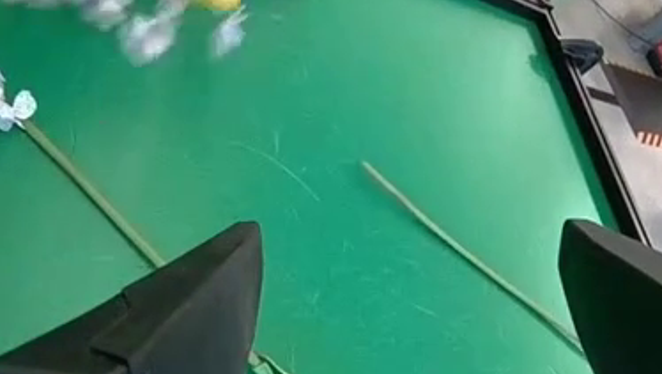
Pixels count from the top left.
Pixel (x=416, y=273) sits 40.0 centimeters from the camera.
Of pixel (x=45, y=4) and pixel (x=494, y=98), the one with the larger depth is pixel (x=494, y=98).
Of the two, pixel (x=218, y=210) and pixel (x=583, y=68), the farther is pixel (x=583, y=68).
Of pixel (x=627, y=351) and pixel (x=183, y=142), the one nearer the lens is pixel (x=627, y=351).
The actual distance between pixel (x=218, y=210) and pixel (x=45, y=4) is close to 16.5 centimeters.
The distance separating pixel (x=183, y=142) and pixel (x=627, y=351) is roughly 30.6 centimeters.
